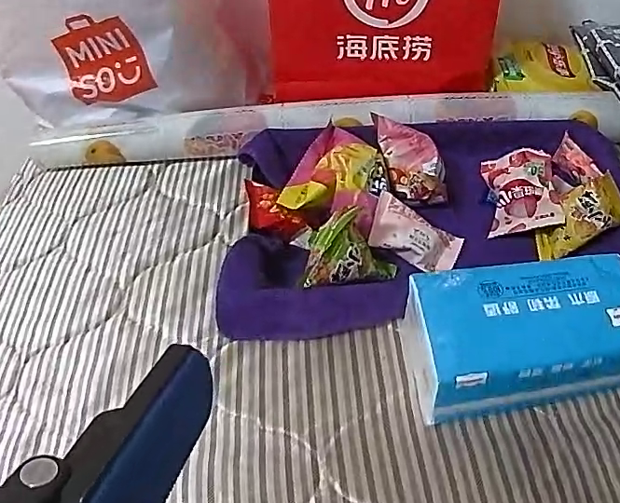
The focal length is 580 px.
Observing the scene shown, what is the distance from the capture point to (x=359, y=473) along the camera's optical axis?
329 mm

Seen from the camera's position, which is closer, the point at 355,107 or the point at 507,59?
the point at 355,107

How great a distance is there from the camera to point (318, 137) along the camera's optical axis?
0.484 meters

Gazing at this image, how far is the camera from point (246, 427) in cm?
35.8

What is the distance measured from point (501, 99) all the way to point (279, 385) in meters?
0.358

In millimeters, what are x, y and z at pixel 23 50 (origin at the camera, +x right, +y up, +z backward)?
(-301, 190, -507)

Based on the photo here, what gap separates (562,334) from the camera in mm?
319

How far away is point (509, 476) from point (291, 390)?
0.151 metres

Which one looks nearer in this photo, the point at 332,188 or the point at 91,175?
the point at 332,188

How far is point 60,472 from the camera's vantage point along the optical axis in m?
0.079

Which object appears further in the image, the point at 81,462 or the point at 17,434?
the point at 17,434

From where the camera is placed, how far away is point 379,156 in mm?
466

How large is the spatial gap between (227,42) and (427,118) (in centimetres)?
22.0

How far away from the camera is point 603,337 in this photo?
314 millimetres

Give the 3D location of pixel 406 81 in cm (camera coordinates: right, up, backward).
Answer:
(9.7, 17.7, -57.1)

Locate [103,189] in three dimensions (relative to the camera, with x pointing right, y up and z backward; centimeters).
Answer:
(-20.8, 5.7, -54.6)

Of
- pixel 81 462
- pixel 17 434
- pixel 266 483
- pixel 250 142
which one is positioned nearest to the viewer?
pixel 81 462

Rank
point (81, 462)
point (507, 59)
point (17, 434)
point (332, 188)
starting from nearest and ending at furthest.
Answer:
point (81, 462) → point (17, 434) → point (332, 188) → point (507, 59)

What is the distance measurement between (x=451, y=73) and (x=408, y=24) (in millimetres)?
72

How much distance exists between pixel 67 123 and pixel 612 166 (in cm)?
54.4

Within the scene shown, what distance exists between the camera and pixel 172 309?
0.434m

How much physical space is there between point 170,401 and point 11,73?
1.836 ft

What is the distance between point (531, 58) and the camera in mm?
610
